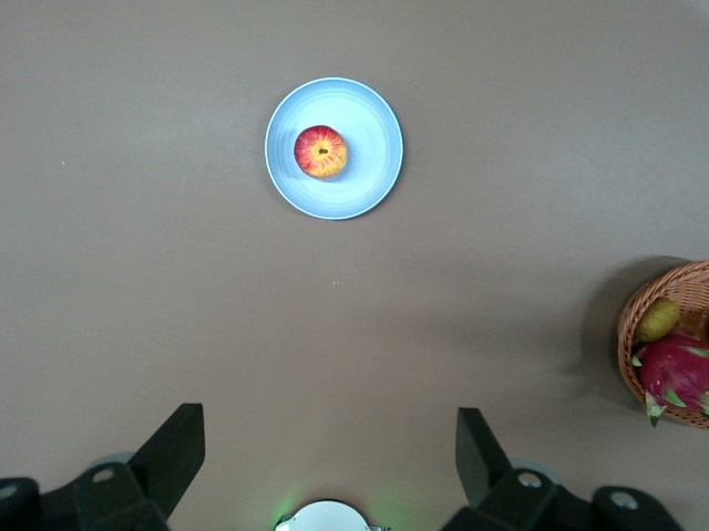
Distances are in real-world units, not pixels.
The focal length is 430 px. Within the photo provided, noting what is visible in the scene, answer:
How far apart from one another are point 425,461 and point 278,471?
0.255 metres

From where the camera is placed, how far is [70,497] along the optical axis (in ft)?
0.332

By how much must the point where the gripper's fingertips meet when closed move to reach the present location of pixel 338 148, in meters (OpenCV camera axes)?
(-0.016, -0.227, 0.417)

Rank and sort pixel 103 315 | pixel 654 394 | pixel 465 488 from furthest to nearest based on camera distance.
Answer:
1. pixel 103 315
2. pixel 654 394
3. pixel 465 488

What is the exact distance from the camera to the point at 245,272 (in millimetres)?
678

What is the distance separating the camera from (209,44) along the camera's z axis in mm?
617

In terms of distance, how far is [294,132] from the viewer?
2.050ft

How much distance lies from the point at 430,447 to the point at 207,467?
387 millimetres

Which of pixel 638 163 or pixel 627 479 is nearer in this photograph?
pixel 638 163

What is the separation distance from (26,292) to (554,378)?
872 mm

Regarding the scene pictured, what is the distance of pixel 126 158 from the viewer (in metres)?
0.649

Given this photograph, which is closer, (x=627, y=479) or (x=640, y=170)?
(x=640, y=170)

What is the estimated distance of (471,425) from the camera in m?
0.135

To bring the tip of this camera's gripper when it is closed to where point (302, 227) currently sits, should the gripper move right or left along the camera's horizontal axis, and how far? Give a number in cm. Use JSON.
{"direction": "left", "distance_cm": 7.4}

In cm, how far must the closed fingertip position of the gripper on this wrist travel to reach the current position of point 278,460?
64.4

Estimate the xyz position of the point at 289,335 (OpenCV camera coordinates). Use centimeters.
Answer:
(-11.0, 10.6, 69.5)

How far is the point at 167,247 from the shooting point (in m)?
0.673

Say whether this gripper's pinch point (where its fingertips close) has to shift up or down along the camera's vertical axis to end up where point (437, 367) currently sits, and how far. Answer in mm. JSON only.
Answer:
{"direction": "down", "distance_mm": 97}

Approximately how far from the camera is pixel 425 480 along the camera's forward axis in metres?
0.738

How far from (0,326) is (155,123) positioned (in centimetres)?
43.0

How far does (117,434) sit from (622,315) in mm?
849

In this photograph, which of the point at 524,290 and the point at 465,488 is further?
the point at 524,290

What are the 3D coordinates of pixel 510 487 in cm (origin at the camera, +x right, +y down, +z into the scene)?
(3.7, 5.2, 10.3)

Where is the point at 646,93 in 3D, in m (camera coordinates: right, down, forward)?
(0.419, -0.257, 0.618)

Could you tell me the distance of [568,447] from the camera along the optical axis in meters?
0.721

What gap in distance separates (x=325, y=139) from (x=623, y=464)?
28.49 inches

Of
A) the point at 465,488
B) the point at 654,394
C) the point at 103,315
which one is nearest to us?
the point at 465,488
